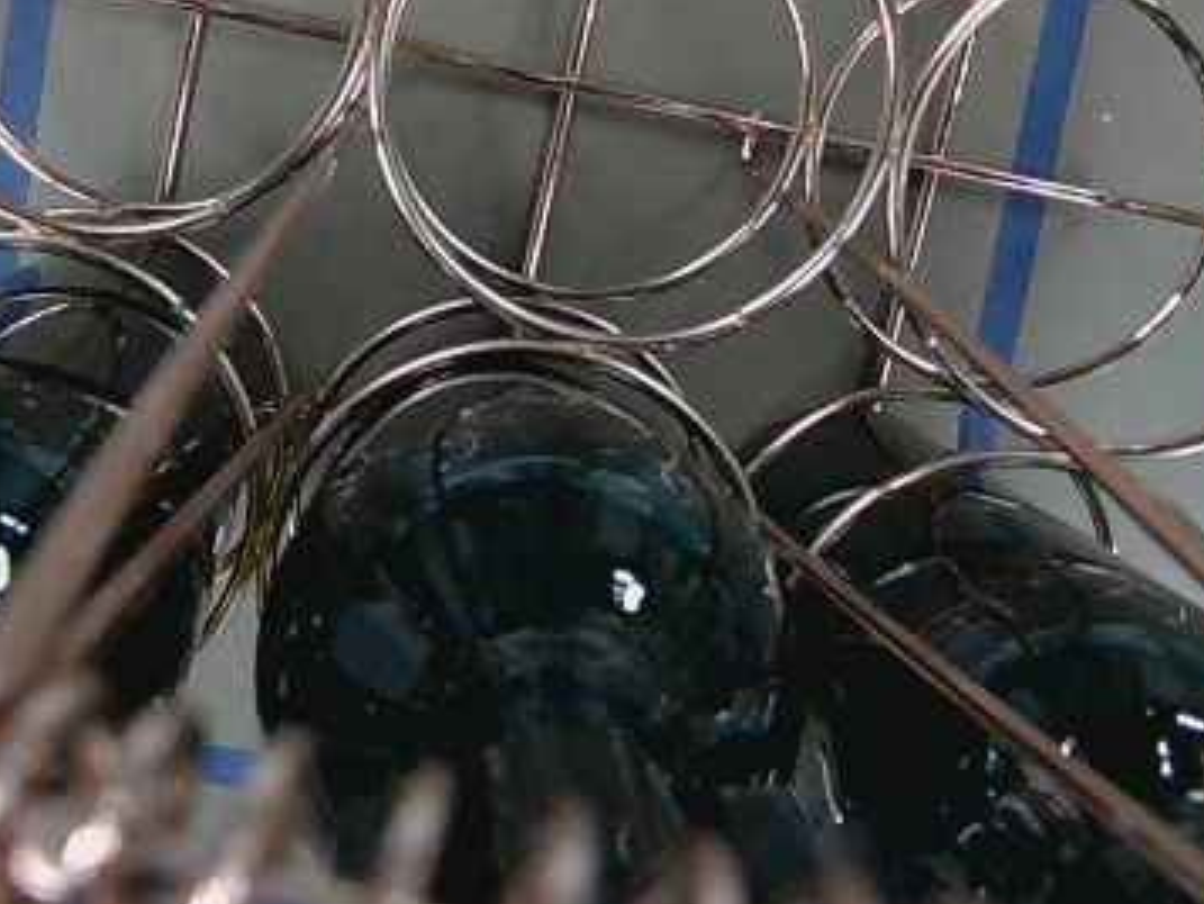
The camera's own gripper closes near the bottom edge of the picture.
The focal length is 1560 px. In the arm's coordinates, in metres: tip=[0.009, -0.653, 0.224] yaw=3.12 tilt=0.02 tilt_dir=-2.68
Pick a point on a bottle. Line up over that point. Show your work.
Bottle: at (1138, 679)
Where the gripper would land: (570, 886)
Gap right in the image ≈ 0.080 m
Gap up in the image ≈ 0.005 m
Image right, in the arm's axes = (cos(yaw), sin(yaw)) = (cos(3.12), sin(3.12)) = (-1.000, 0.022)
Image up, in the arm's axes = (-sin(yaw), cos(yaw)) = (-0.022, -1.000)
Move = gap right × image right + gap up × image up = 0.080 × (-1.000, 0.022) + 0.005 × (-0.022, -1.000) = (-0.080, -0.003) m
Target = tip + move = (0.009, -0.653) + (-0.080, -0.003) = (-0.071, -0.656) m
Length of the move = √((-0.080)² + (-0.003)²) = 0.080 m
Already lined up (within 0.02 m)? 0.080 ≥ 0.02, so no
